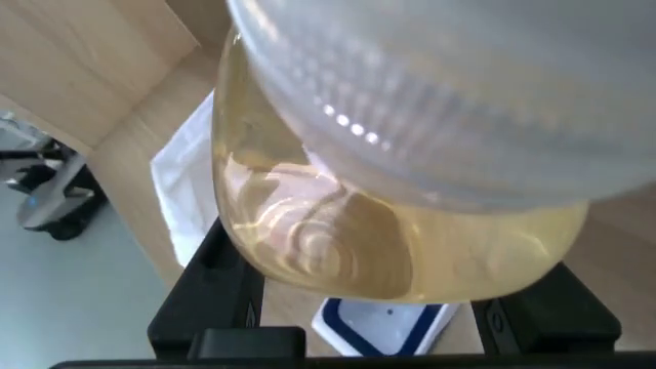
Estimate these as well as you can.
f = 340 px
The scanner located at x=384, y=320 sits 11.1 inches from the camera.
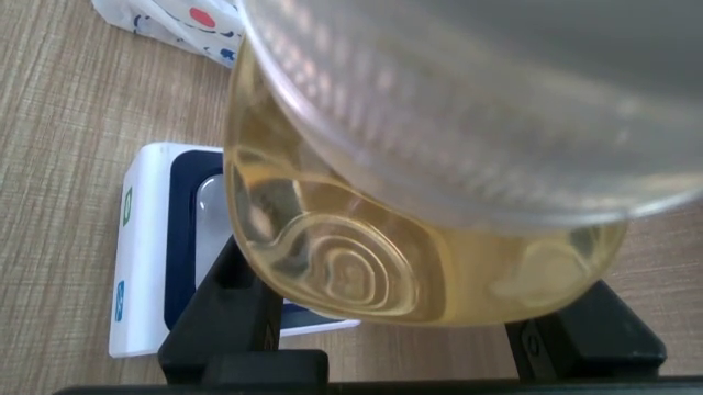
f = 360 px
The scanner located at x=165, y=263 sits 5.9 inches from the camera.
